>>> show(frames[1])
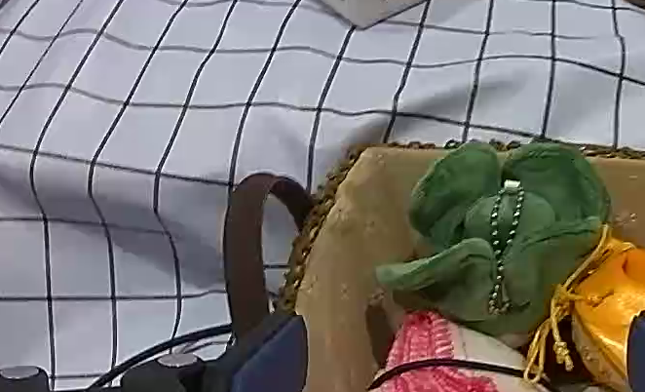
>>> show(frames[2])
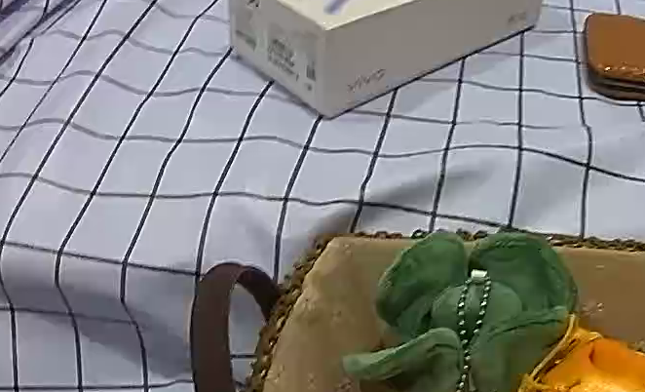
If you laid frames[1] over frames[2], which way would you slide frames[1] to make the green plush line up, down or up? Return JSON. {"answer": "down"}
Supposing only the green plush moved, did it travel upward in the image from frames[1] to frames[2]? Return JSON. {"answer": "no"}
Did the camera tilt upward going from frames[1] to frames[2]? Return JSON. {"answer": "yes"}
